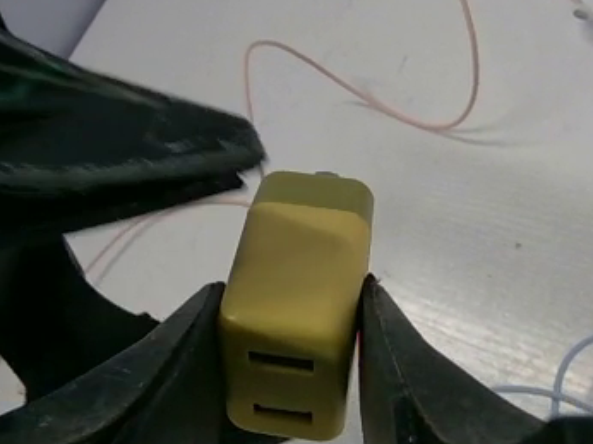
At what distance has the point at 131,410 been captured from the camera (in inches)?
3.26

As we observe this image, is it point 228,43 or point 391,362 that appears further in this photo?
point 228,43

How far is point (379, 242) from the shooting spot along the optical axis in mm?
410

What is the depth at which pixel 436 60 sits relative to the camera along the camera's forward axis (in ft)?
1.47

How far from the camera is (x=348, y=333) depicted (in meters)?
0.13

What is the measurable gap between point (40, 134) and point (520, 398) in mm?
286

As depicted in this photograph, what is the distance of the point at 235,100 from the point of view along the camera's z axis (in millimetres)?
529

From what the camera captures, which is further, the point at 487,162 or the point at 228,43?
the point at 228,43

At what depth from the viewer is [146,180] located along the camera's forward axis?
0.350ft

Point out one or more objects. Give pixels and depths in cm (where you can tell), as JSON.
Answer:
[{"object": "loose wires", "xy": [468, 18]}, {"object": "yellow plug", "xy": [293, 300], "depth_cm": 12.6}]

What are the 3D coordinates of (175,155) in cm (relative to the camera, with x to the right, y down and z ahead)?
(-1.9, -1.1, 10.8)

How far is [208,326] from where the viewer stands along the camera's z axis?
0.412ft

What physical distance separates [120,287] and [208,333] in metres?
0.40

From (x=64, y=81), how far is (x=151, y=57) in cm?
50.3

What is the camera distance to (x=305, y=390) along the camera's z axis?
13.1cm

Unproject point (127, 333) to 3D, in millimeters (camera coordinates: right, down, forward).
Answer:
(-48, 32, 193)

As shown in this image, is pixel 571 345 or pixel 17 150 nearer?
pixel 17 150

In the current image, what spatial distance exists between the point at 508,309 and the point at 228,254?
195mm
